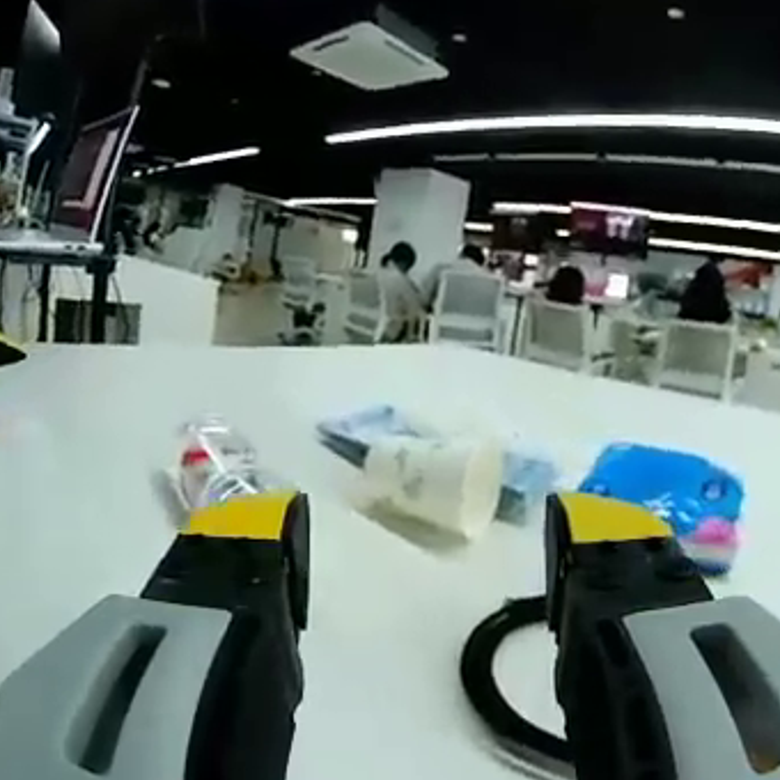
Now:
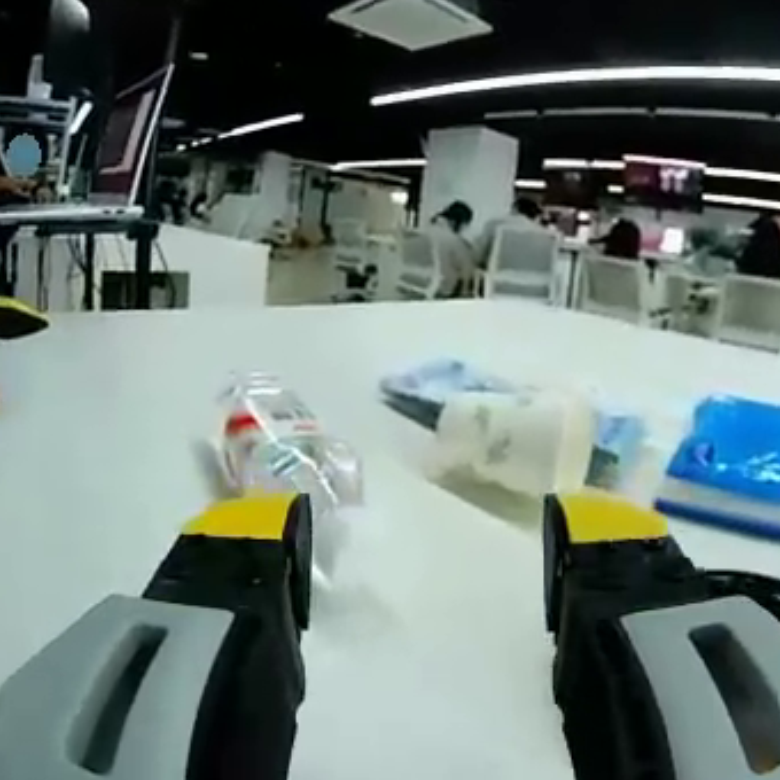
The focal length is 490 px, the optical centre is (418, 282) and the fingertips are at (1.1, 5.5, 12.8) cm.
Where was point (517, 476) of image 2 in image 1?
[431, 509]
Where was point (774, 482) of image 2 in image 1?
[667, 519]
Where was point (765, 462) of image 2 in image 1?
[660, 501]
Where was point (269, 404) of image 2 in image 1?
[219, 441]
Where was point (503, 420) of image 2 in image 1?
[418, 461]
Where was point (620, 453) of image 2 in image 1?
[527, 491]
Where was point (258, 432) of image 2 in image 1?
[210, 464]
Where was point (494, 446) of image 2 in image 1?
[409, 483]
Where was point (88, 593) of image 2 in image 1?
[70, 597]
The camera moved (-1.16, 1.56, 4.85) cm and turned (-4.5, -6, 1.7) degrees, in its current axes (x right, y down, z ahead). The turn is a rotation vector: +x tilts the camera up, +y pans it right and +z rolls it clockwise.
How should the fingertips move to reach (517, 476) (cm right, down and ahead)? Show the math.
In image 1: (431, 509)
Lens distortion: too large to triangulate
Depth by eye: about 25.8 cm
Right of the camera: about 5.6 cm
Down from the camera: about 11.0 cm
From the fingertips = (right, down, depth) - fingertips = (5.6, 11.0, 25.8) - (1.1, 5.5, 12.8) = (4.5, 5.5, 13.0) cm
Is that point where the fingertips would close? no
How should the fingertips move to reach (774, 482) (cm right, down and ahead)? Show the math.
In image 1: (667, 519)
Lens distortion: too large to triangulate
Depth by eye: about 21.8 cm
Right of the camera: about 21.3 cm
Down from the camera: about 12.0 cm
From the fingertips = (right, down, depth) - fingertips = (21.3, 12.0, 21.8) - (1.1, 5.5, 12.8) = (20.2, 6.5, 9.0) cm
Is that point where the fingertips would close? no
